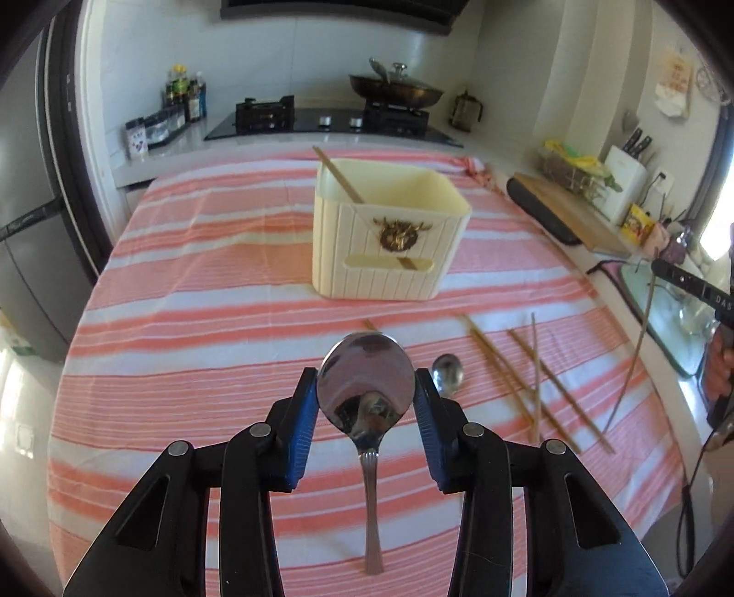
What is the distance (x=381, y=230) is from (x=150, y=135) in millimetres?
745

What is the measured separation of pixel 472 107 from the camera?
0.920m

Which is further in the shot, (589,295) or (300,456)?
(589,295)

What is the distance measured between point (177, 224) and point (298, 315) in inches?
11.70

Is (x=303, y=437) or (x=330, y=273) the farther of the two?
(x=330, y=273)

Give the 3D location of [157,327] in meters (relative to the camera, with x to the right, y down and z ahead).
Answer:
(-0.233, 0.026, 0.258)

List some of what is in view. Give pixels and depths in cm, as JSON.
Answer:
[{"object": "striped cloth", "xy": [184, 368], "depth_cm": 23.6}, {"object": "stove", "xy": [330, 122], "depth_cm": 70.9}]

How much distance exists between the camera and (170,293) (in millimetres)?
291

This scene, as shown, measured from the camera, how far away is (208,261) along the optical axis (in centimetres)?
33.7

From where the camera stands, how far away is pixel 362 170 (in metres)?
0.329

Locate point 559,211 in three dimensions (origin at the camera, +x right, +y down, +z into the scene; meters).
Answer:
(0.424, -0.201, 0.486)

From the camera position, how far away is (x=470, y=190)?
2.032 feet

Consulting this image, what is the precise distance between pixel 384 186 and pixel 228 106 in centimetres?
99.3

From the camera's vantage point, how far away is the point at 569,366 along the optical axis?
11.87 inches

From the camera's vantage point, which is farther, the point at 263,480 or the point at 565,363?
the point at 565,363

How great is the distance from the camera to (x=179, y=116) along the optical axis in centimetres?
61.7

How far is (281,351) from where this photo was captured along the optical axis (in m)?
0.270

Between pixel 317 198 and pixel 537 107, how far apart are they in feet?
3.067
